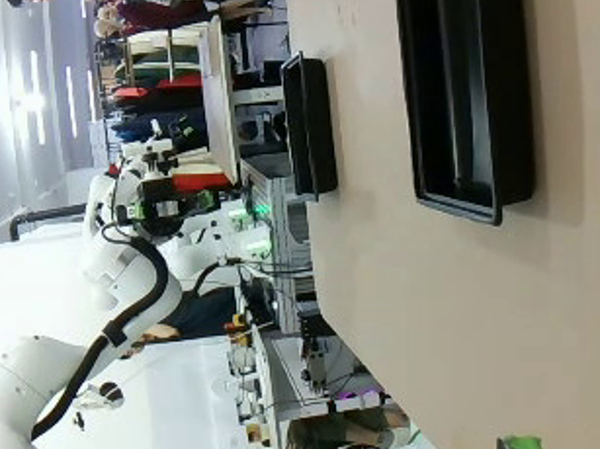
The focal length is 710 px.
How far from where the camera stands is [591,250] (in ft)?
1.10

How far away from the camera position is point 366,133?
72.2cm

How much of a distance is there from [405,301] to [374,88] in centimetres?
20.7

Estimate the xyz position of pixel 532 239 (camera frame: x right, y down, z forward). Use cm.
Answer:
(13.6, 0.7, 39.9)

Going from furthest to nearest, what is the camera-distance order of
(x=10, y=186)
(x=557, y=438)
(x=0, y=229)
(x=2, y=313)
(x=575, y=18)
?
(x=10, y=186)
(x=0, y=229)
(x=2, y=313)
(x=557, y=438)
(x=575, y=18)

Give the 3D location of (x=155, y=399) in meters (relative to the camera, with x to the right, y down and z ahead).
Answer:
(-0.611, 0.725, 2.856)

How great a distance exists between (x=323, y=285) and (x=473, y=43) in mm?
642

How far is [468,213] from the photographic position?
1.396ft

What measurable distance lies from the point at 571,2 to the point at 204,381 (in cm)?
270.1

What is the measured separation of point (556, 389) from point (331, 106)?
0.54m

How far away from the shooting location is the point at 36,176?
6386mm

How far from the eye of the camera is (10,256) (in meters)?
4.24

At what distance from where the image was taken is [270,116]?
4244 mm

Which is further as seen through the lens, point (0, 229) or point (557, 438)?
point (0, 229)

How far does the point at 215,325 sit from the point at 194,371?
462 mm

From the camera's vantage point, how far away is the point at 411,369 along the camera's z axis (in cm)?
66.8

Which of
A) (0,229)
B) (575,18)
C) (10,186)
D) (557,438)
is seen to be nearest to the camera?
(575,18)

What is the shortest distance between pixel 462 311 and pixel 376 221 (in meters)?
0.22

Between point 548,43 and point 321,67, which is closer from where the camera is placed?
point 548,43

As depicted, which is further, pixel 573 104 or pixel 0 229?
pixel 0 229

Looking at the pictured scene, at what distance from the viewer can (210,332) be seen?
3308 mm

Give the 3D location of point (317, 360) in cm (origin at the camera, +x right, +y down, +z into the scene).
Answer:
(8.5, 66.7, 343.0)

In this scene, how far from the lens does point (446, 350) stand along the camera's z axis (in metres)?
0.57
